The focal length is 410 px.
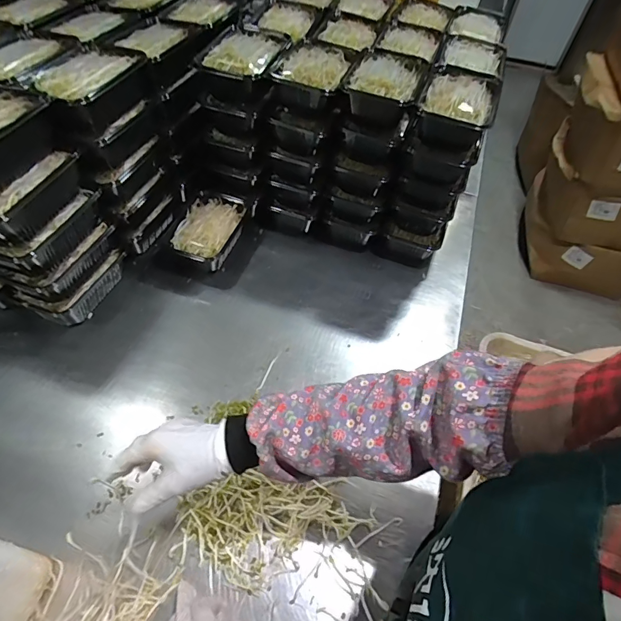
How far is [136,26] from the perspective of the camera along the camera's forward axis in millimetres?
747

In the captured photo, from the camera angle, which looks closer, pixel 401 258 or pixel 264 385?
pixel 264 385

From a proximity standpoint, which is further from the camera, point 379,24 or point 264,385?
point 379,24

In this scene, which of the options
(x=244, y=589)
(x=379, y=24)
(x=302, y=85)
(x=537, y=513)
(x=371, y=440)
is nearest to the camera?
(x=537, y=513)

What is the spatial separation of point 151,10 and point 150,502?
2.878 ft

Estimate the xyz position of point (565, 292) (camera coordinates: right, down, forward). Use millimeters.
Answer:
(1239, -89, 1983)

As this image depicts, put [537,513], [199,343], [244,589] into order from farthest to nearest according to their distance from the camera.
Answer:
1. [199,343]
2. [244,589]
3. [537,513]

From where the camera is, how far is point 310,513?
1.768 feet

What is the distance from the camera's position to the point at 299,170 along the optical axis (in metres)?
0.767

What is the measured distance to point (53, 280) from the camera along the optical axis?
615mm

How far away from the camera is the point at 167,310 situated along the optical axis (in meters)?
0.752

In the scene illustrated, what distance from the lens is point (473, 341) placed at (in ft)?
5.836

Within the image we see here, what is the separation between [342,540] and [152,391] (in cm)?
35.6

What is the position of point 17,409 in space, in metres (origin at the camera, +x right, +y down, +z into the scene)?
(-0.433, 0.146, 0.602)

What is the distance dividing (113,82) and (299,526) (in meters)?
0.687

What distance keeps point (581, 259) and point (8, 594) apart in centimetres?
218.2

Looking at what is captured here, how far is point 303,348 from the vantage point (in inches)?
28.10

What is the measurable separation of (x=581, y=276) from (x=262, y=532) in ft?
6.515

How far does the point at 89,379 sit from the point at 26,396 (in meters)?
0.086

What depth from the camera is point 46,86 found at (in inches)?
23.14

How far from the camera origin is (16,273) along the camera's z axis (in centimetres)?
60.0

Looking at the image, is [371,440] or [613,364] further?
[371,440]

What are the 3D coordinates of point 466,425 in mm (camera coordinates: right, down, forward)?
(126, 93, 330)
